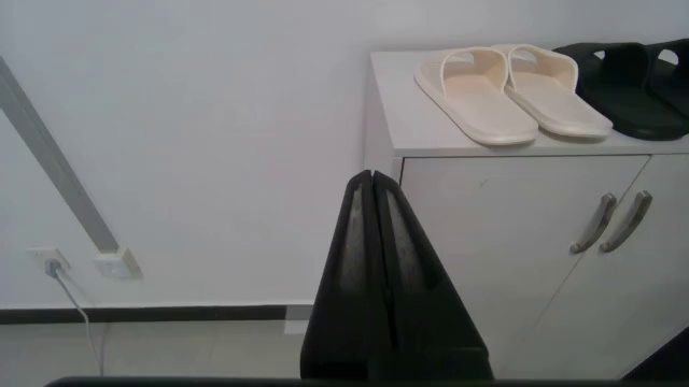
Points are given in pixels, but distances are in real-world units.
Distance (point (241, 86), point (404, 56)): 22.4 centimetres.
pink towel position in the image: Not found.
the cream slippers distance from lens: 32.4 centimetres.
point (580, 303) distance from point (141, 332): 87.7 centimetres.
